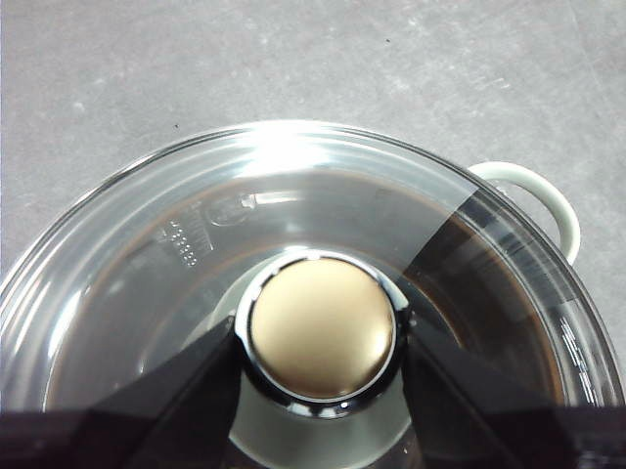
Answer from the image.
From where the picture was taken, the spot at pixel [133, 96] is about 0.40 m away.
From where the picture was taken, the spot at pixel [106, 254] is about 0.19 m away.
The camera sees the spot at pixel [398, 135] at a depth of 0.39 m.
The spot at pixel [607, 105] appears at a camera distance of 0.41 m.
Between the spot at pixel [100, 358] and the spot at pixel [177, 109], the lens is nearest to the spot at pixel [100, 358].
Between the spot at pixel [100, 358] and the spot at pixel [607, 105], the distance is 0.46 m.
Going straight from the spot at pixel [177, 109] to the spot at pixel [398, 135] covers 0.20 m.
